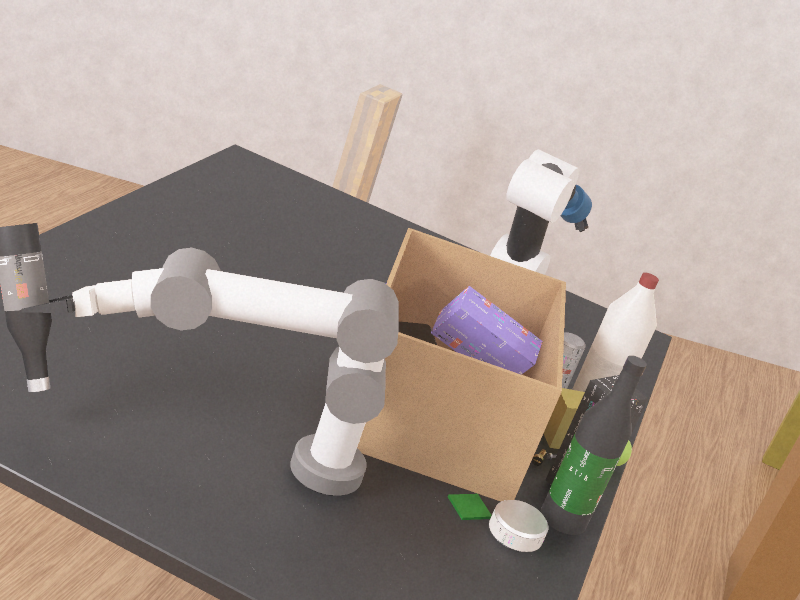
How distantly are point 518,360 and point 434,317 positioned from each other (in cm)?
22.9

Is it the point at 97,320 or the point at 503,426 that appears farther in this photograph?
the point at 97,320

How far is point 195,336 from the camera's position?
6.282 ft

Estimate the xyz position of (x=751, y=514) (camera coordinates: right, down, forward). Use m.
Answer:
(1.157, 0.706, 3.705)

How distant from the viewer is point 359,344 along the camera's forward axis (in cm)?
153.6

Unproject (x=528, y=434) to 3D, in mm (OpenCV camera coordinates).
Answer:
(195, 204, 1705)

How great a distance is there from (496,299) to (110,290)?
2.493ft

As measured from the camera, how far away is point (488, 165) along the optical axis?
4430mm

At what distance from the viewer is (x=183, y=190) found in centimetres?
240.5

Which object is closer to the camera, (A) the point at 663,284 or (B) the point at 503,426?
(B) the point at 503,426

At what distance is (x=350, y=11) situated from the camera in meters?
4.162

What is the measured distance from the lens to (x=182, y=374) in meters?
1.805

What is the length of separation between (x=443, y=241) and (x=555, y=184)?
0.904ft

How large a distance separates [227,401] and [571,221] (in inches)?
43.12

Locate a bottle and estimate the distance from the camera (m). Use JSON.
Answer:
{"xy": [593, 455], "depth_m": 1.675}

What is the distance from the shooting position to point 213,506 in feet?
5.086

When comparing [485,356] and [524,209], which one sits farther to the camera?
[524,209]

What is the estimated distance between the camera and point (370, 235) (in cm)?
249.2

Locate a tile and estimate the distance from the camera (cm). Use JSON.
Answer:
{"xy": [469, 506], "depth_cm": 171.9}
